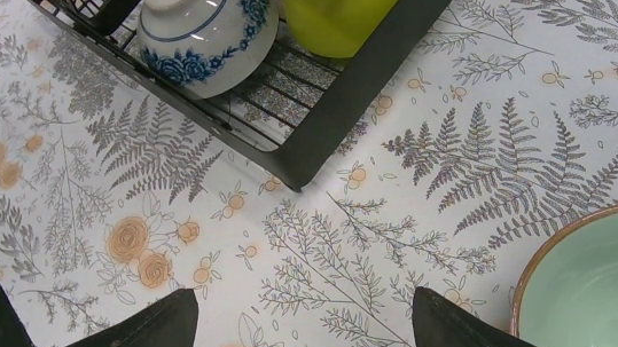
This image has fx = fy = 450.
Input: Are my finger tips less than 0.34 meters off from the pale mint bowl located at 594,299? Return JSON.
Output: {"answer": true}
